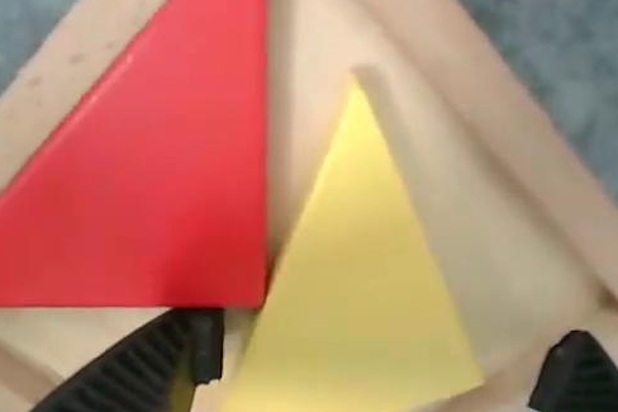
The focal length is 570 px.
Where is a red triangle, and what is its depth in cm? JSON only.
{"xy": [138, 208], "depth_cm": 11.4}
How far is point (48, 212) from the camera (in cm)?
11.5
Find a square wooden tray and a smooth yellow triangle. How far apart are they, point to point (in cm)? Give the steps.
Square wooden tray: pixel (541, 259), depth ~ 12.3 cm
Smooth yellow triangle: pixel (357, 341), depth ~ 12.8 cm
Difference in the image plane ~ 4.2 cm
Depth difference = 12.8 - 12.3 = 0.5 cm
Straight-line distance = sqrt(difference in the image plane**2 + depth difference**2) = sqrt(4.2**2 + 0.5**2) = 4.2 cm
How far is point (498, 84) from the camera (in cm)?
10.3
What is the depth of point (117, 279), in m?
0.121
